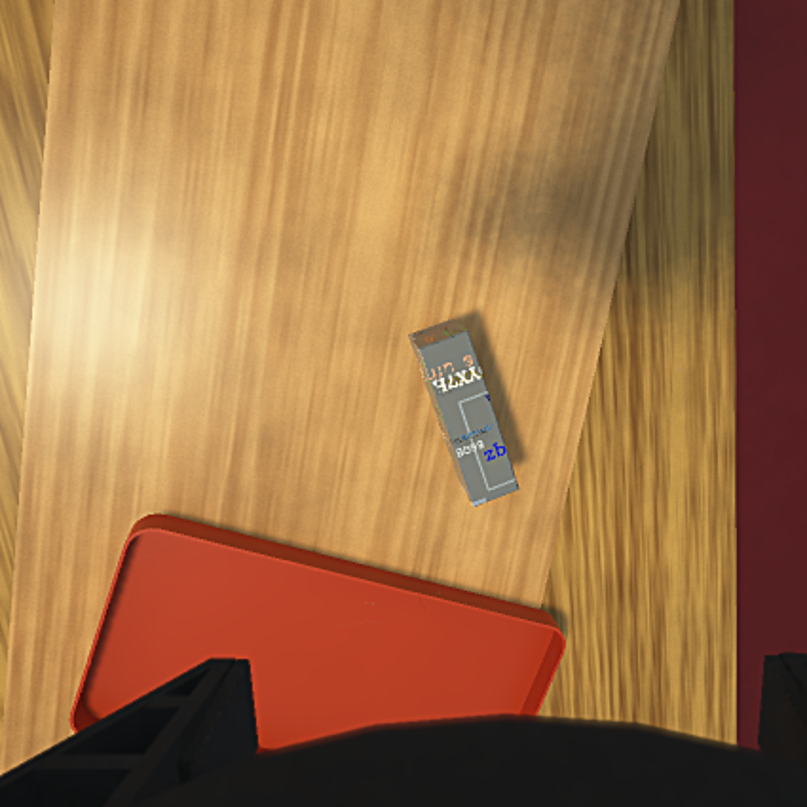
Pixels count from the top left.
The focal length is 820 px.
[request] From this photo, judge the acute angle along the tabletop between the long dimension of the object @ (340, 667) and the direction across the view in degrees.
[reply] 20°.
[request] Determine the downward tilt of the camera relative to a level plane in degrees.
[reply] 74°.
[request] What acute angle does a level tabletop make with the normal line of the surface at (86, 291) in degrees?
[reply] 90°.
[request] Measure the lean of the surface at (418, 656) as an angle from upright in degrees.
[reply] 90°.
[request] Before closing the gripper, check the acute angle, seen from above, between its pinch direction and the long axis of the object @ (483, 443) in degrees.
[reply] 74°.
